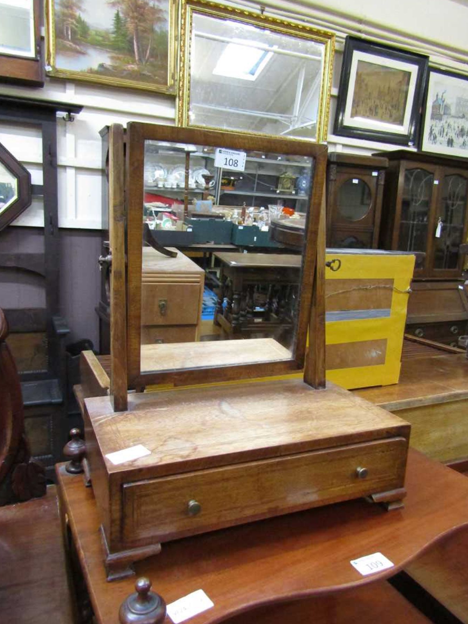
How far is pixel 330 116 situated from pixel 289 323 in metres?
2.06

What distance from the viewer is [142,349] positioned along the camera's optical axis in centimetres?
91

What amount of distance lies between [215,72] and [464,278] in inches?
63.7

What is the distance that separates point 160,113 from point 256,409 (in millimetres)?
1858

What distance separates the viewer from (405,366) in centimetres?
187

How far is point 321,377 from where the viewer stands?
3.44 ft

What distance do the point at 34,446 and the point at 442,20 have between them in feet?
11.0

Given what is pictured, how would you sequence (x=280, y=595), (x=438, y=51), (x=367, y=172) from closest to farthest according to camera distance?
(x=280, y=595) < (x=367, y=172) < (x=438, y=51)

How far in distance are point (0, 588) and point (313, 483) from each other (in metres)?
0.65

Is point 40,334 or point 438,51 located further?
point 438,51

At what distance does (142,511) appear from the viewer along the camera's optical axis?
689mm

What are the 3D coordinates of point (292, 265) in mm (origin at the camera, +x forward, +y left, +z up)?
(1040, -131, 103)

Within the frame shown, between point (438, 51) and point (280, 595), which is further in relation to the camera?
point (438, 51)

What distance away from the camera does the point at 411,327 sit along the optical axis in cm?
258

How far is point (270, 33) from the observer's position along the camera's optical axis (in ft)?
7.95

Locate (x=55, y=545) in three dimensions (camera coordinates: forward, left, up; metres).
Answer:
(1.02, 0.39, -0.51)

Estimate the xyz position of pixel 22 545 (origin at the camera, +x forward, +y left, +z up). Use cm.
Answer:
(101, 46, -51)

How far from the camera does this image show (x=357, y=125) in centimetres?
273

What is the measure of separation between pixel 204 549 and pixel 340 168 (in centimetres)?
205

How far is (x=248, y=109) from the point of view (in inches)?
96.7

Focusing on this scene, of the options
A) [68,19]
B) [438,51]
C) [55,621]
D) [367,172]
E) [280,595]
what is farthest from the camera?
[438,51]

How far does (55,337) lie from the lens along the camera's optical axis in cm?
211

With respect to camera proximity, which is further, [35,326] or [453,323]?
[453,323]
